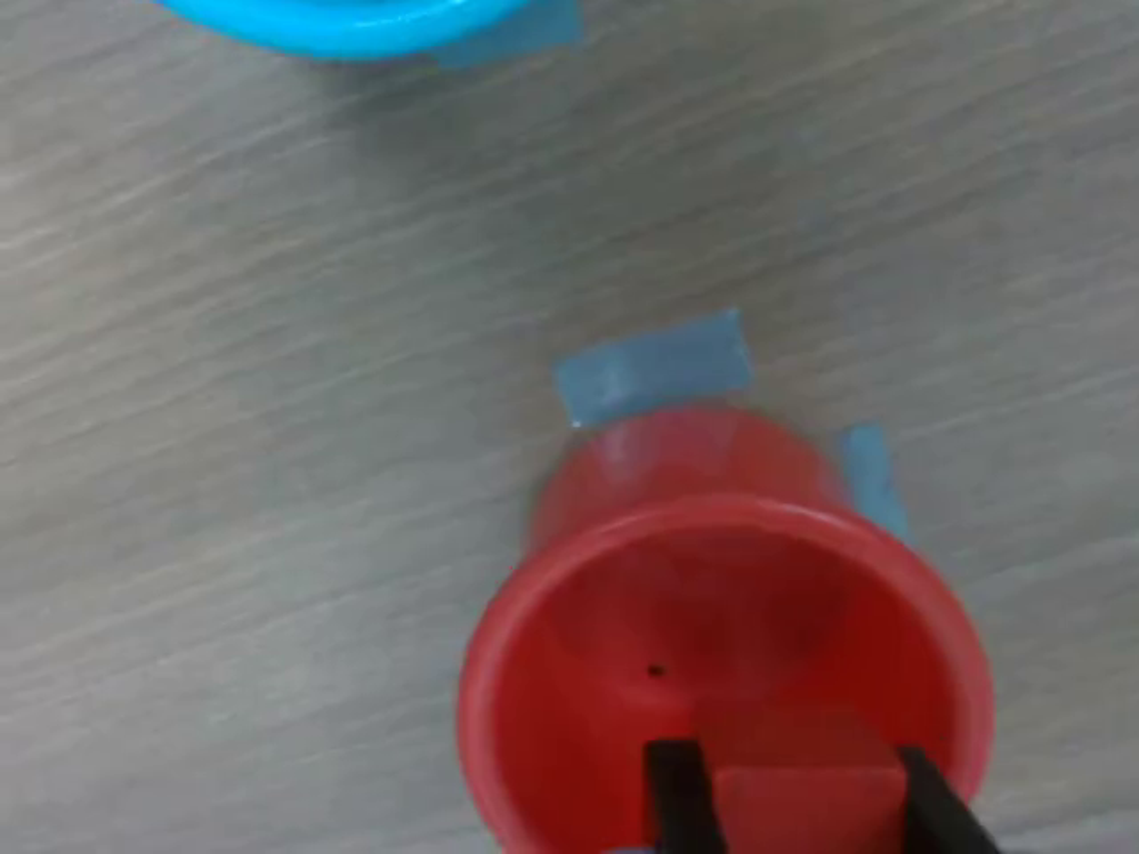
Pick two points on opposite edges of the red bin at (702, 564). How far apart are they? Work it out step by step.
True span: about 8.2 cm
Edges: (469, 655), (944, 584)
Apparent span = sqrt((944 - 469)^2 + (655 - 584)^2) = 480 px
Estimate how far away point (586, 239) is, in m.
0.239
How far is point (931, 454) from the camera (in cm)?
25.4
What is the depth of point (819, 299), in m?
0.242
